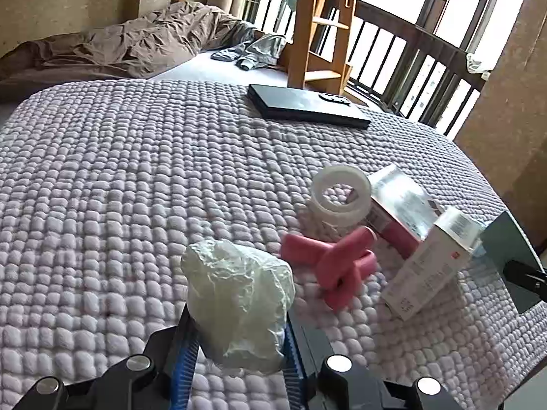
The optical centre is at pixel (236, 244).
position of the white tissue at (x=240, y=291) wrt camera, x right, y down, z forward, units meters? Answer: [0.001, 0.017, 0.097]
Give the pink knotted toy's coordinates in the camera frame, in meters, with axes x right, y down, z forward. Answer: [0.058, 0.014, 0.163]
